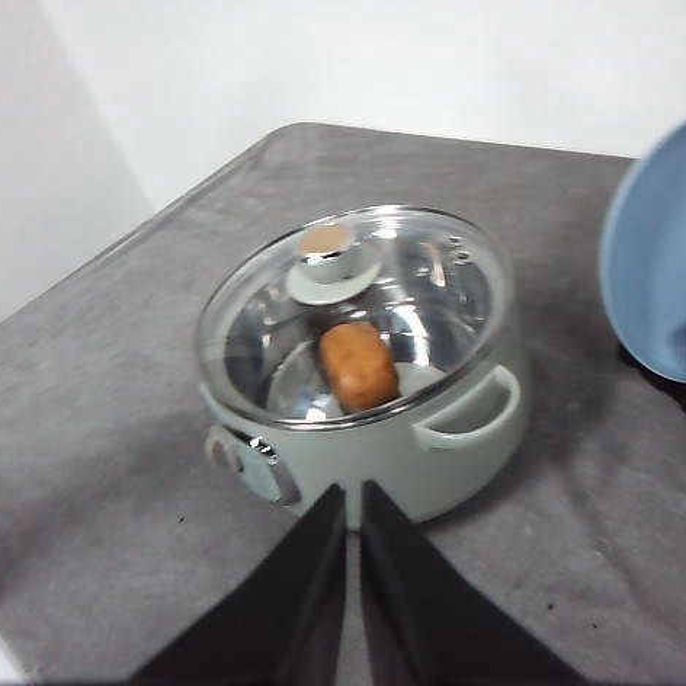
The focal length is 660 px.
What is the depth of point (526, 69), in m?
0.784
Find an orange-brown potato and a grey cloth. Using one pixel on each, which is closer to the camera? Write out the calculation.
Orange-brown potato: at (356, 359), depth ≈ 49.2 cm
Grey cloth: at (42, 457), depth ≈ 65.3 cm
Depths: 49.2 < 65.3
Answer: orange-brown potato
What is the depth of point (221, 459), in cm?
47.3
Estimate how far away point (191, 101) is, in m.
1.258
